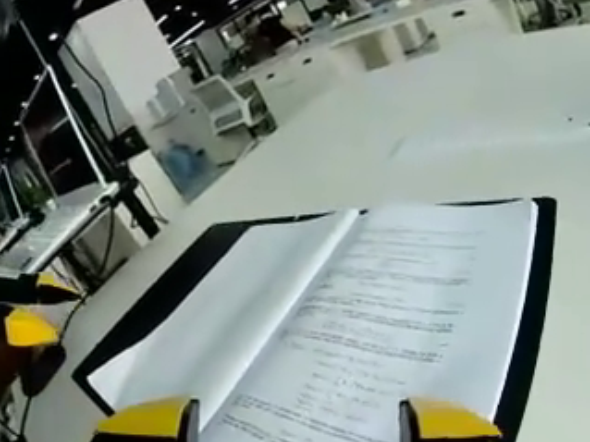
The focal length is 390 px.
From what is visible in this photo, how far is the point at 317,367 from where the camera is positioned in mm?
254

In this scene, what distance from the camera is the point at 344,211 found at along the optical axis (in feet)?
1.369

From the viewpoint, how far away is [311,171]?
23.99 inches

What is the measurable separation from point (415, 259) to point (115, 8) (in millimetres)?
5189

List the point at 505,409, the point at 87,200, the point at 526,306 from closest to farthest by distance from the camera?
the point at 505,409 → the point at 526,306 → the point at 87,200

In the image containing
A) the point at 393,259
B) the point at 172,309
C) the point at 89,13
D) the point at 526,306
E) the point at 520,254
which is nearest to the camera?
the point at 526,306

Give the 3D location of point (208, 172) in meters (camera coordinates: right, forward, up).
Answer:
(-0.908, 4.008, 0.507)

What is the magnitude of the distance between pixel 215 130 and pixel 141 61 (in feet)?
5.370

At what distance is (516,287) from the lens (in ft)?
0.756

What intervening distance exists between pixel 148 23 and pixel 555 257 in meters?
5.235

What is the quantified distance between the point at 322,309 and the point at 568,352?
0.186 m

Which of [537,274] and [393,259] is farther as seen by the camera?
[393,259]

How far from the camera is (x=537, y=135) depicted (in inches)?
14.95

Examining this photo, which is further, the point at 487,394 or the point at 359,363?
the point at 359,363

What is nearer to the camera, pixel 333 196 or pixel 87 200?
pixel 333 196

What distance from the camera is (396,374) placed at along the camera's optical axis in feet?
0.724

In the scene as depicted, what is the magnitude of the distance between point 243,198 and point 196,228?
0.092m

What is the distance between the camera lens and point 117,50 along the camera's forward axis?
400.1 cm

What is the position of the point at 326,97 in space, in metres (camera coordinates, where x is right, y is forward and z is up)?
(0.087, 1.046, 0.344)

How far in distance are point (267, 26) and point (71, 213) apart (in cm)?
487.8

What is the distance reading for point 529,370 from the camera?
181 mm

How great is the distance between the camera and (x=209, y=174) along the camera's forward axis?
3.957 m

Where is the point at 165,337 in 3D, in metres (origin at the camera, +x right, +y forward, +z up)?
(-0.139, 0.391, -0.125)
